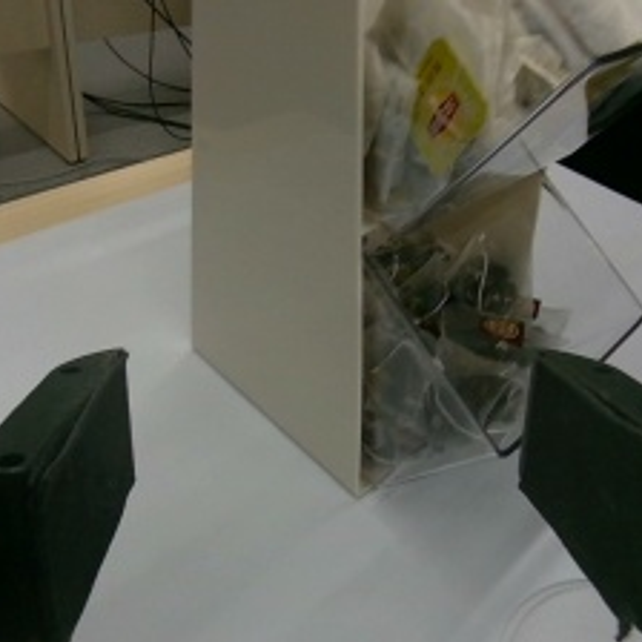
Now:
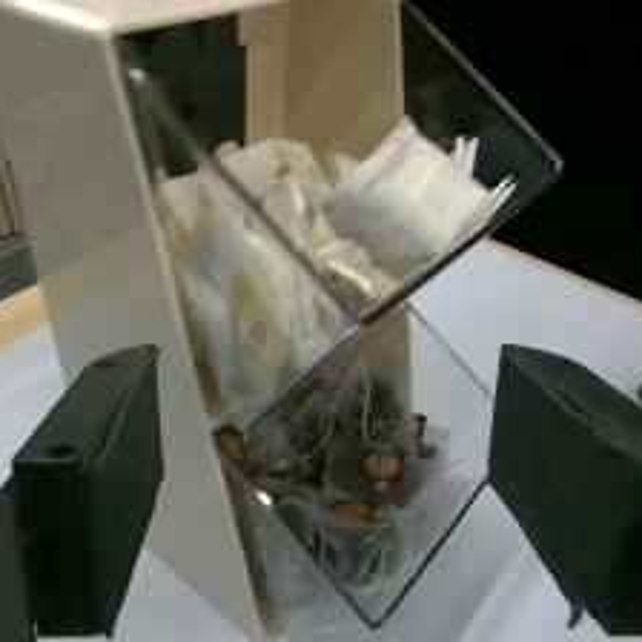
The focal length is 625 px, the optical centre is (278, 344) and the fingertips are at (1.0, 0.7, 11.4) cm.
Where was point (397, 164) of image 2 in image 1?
out of view
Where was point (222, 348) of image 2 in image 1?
[394, 139]
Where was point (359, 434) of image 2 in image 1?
[473, 305]
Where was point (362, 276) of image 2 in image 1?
[550, 73]
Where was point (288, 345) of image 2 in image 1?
[482, 117]
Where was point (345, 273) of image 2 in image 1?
[533, 69]
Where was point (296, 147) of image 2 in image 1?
out of view
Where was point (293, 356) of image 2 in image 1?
[484, 133]
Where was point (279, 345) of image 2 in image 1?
[472, 117]
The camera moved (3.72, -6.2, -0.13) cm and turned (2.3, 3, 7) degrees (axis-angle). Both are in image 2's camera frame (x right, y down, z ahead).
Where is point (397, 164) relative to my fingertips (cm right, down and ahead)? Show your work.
Match in image 1: out of view, so can't triangulate
Estimated depth ≈ 19.9 cm
Right of the camera = (x − centre x) × depth ÷ focal length = (397 − 278) × 19.9 ÷ 625 = 3.8 cm
Down from the camera = (y − centre y) × depth ÷ focal length = (164 − 344) × 19.9 ÷ 625 = -5.7 cm
From the fingertips = (right, down, depth) − fingertips = (3.8, -5.7, 19.9) − (1.0, 0.7, 11.4) = (2.8, -6.4, 8.5) cm
If I closed now, would that point be between the fingertips? no
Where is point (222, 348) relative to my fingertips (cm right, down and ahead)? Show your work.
Match in image 1: (394, 139)
Lens distortion: small
Without the rotation = (394, 139) rotated by (-2.3, -3, -7) degrees = (336, 157)
Shift in y = 157 − 348 = -191 px
Pixels from centre = 157 − 344 = -187 px
Depth = (focal length × move down − pixels from centre × move ahead) ÷ shift = (625 × (-6.2) − (-187) × (-0.13)) ÷ (-191) = (-3875 − 24.31) ÷ (-191) = -3899.31 ÷ (-191) = 20.4 cm
Right of the camera = (x − centre x) × depth ÷ focal length = (222 − 278) × 20.4 ÷ 625 = -1.8 cm
Down from the camera = (y − centre y) × depth ÷ focal length = (348 − 344) × 20.4 ÷ 625 = 0.1 cm
From the fingertips = (right, down, depth) − fingertips = (-1.8, 0.1, 20.4) − (1.0, 0.7, 11.4) = (-2.8, -0.6, 9.0) cm
If I closed now, would that point be between the fingertips? no
